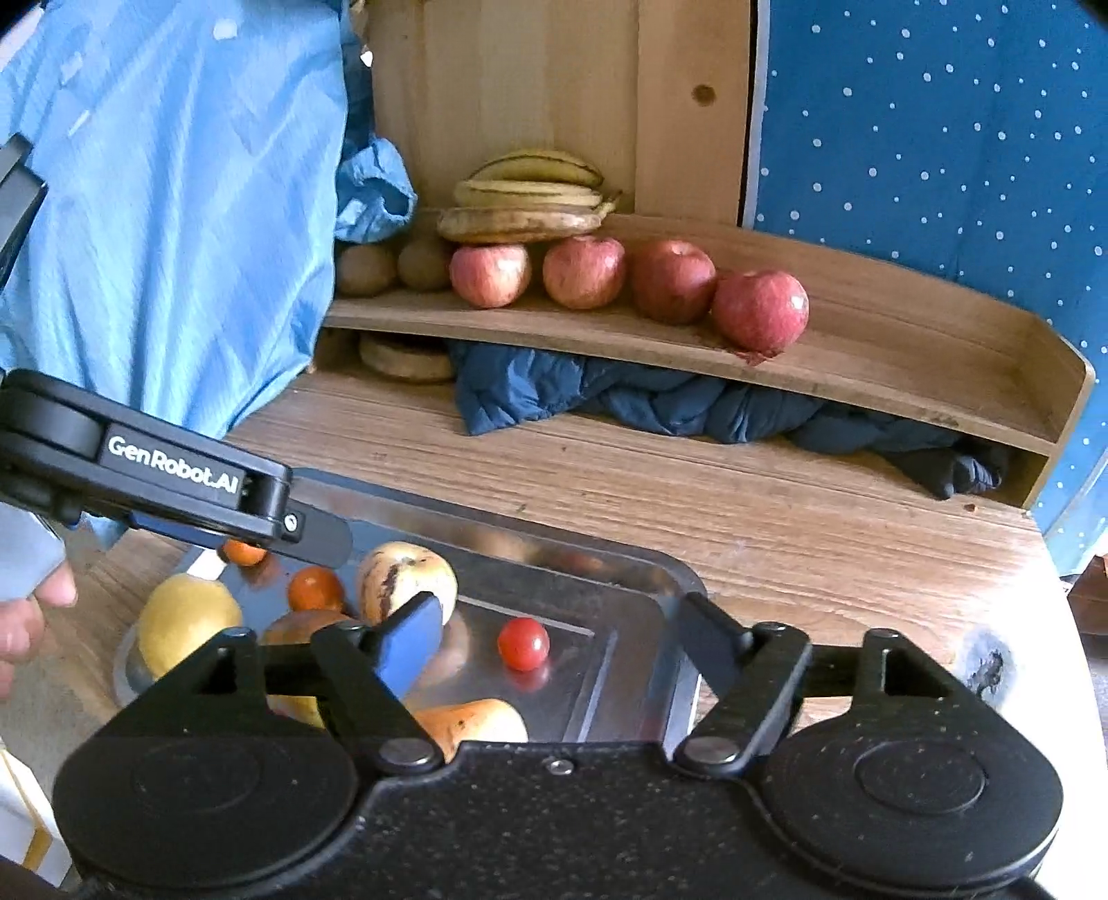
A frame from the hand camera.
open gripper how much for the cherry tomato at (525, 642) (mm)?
24 millimeters
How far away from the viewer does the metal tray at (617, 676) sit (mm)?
233 millimeters
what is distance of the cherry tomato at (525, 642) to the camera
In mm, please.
231 millimeters
